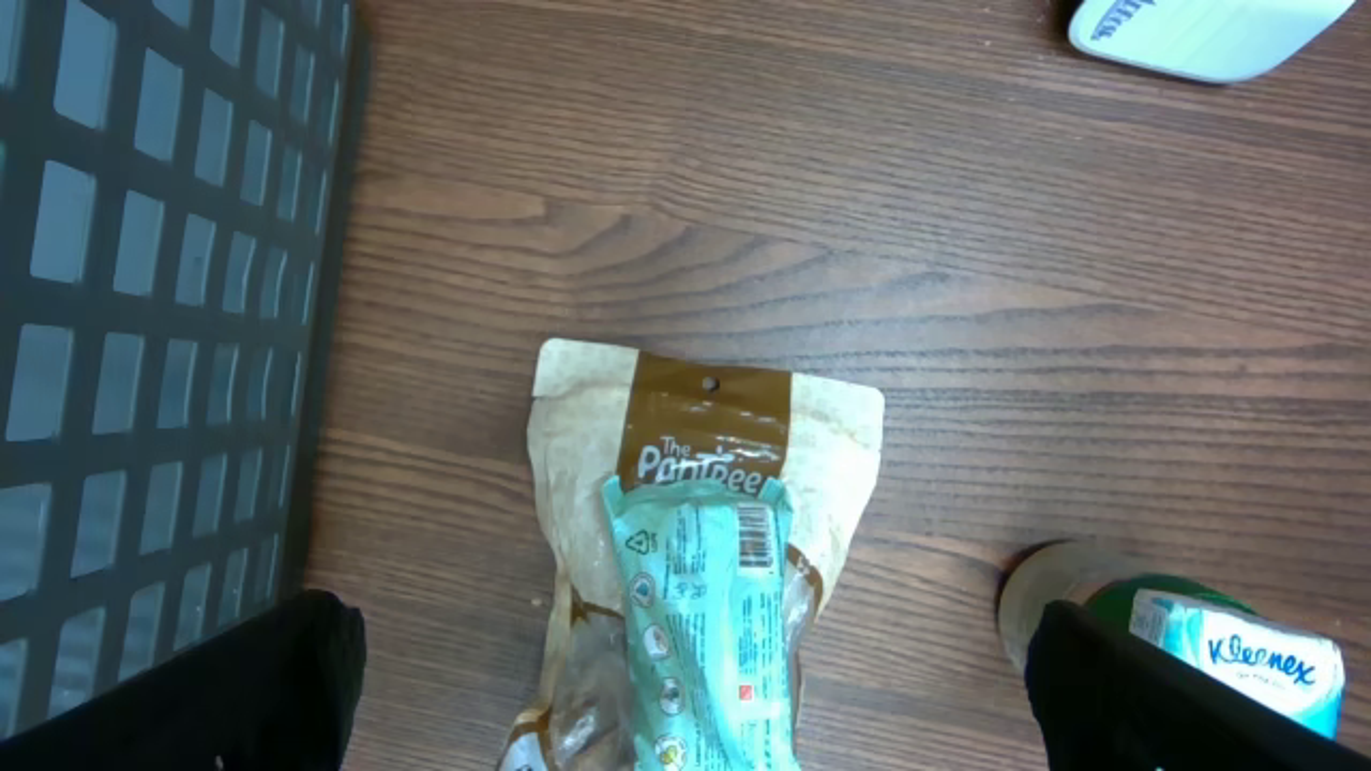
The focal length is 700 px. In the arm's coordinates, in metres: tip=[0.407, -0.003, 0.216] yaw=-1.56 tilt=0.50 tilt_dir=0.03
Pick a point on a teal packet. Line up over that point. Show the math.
Teal packet: at (701, 536)
Where the gripper would land: (688, 490)
Offset right in the image ≈ 0.005 m
Offset up in the image ≈ -0.016 m
Image right, in the arm's axes = (cos(yaw), sin(yaw)) = (cos(-1.56), sin(-1.56)) = (0.011, -1.000)
Image up, in the arm's axes = (-sin(yaw), cos(yaw)) = (1.000, 0.011)
Move = offset right * image right + offset up * image up = 0.005 * (0.011, -1.000) + (-0.016) * (1.000, 0.011) = (-0.016, -0.005) m
Goal = tip + move = (0.407, -0.003) + (-0.016, -0.005) = (0.391, -0.008) m
Length of the move = sqrt((-0.016)^2 + (-0.005)^2) = 0.017 m
Already lined up (within 0.02 m)? 0.017 < 0.02, so yes
